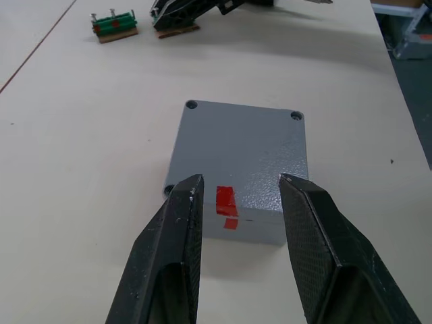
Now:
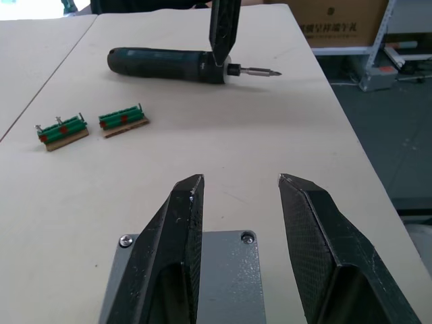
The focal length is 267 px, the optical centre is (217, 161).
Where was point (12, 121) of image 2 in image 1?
[62, 12]
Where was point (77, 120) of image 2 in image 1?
[129, 17]
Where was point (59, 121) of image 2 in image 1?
[113, 14]
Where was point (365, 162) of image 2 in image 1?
[400, 95]
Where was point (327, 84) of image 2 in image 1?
[375, 21]
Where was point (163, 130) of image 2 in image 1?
[211, 40]
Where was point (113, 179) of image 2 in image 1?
[163, 75]
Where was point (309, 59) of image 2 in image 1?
out of view
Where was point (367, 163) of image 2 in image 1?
[402, 96]
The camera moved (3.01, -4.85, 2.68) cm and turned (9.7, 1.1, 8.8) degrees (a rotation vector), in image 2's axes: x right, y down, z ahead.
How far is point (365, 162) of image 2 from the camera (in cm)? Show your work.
Match in image 1: (400, 95)
Lens distortion: small
With the camera's turn undone = (400, 95) rotated by (-9.7, -1.1, -8.8) degrees = (378, 117)
Disparity in y = 117 − 162 = -45 px
Pixels from centre = 117 − 161 = -44 px
Depth = (focal length × move down − pixels from centre × move ahead) ÷ disparity = (267 × (-4.85) − (-44) × 2.68) ÷ (-45) = (-1294.95 − (-117.92)) ÷ (-45) = -1177.03 ÷ (-45) = 26.2 cm
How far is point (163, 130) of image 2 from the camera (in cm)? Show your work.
Match in image 1: (211, 40)
Lens distortion: small
With the camera's turn undone = (211, 40) rotated by (-9.7, -1.1, -8.8) degrees = (192, 93)
Disparity in y = 93 − 130 = -37 px
Pixels from centre = 93 − 161 = -68 px
Depth = (focal length × move down − pixels from centre × move ahead) ÷ disparity = (267 × (-4.85) − (-68) × 2.68) ÷ (-37) = (-1294.95 − (-182.24)) ÷ (-37) = -1112.71 ÷ (-37) = 30.1 cm
